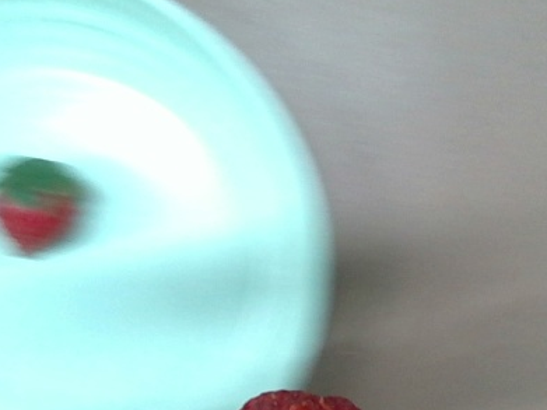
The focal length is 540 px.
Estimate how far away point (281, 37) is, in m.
0.198
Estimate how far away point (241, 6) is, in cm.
19.5
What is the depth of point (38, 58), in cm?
19.1
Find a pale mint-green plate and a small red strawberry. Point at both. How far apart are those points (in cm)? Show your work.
Pale mint-green plate: pixel (55, 386), depth ≈ 21.5 cm
Small red strawberry: pixel (37, 198), depth ≈ 17.7 cm
Offset across the image ≈ 7.0 cm
Depth offset = 21.5 - 17.7 = 3.8 cm
Straight-line distance = sqrt(offset across the image^2 + depth offset^2) = sqrt(7.0^2 + 3.8^2) = 8.0 cm
